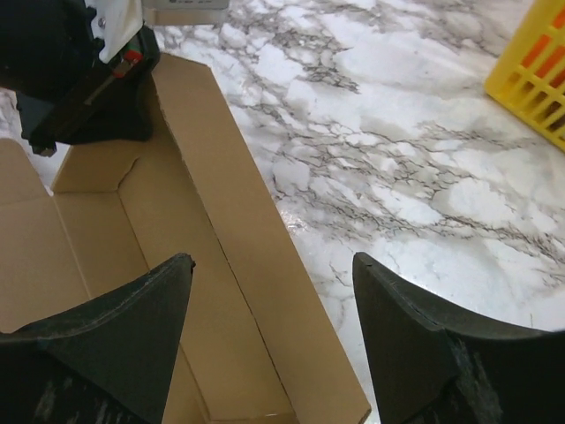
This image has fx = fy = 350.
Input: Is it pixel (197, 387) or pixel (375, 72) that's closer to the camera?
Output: Pixel (197, 387), by the look of it.
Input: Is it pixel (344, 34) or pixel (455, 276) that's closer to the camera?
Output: Pixel (455, 276), by the look of it.
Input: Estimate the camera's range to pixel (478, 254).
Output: The depth is 34.3 cm.
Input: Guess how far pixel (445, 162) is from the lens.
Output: It's about 36.3 cm away.
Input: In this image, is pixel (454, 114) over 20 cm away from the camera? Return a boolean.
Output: True
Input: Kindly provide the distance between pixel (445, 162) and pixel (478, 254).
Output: Roughly 9.9 cm.
